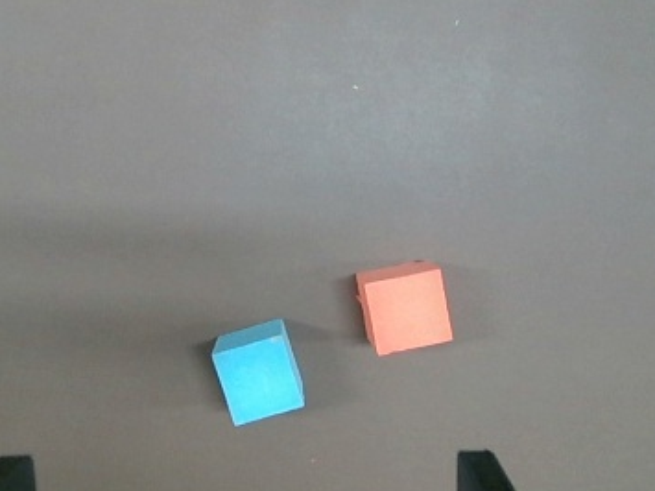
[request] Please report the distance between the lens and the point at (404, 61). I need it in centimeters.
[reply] Depth: 60.1 centimeters.
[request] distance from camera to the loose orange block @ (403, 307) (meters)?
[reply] Approximately 0.568 meters.
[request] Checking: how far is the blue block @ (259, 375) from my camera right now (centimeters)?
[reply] Roughly 57.1 centimeters.
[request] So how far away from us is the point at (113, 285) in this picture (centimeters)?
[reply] That's 61.0 centimeters.
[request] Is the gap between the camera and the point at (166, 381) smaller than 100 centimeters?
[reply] Yes.
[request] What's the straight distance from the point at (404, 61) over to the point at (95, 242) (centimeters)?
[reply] Roughly 30.6 centimeters.
